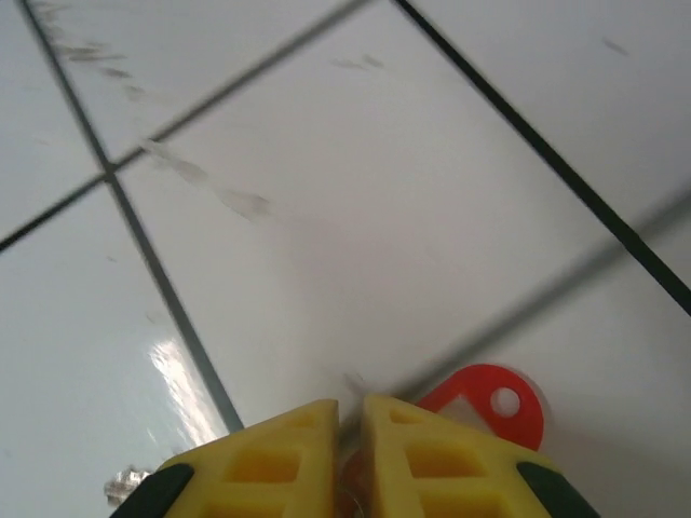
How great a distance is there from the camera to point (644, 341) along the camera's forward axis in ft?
0.297

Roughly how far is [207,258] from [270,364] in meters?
0.033

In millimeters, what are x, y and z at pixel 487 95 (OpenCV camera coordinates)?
(37, -44, 111)

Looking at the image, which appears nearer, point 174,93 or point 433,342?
point 433,342

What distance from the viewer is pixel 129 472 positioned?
10.3 cm

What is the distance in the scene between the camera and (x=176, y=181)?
4.80 inches

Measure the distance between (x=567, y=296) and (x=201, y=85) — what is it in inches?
4.61

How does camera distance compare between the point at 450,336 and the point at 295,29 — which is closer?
the point at 450,336

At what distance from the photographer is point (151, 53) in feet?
0.446

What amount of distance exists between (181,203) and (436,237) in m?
0.071

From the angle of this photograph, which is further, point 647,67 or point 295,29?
point 295,29

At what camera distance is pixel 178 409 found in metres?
0.105

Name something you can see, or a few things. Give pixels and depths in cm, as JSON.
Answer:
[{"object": "red-tagged key", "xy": [486, 405], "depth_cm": 9.2}]

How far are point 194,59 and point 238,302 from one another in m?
0.080

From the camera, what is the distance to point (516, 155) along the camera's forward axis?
0.106 metres

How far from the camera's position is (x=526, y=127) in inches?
4.22

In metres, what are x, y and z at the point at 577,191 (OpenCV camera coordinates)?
(0.055, -0.017, 0.101)

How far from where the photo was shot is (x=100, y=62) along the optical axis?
0.139 metres
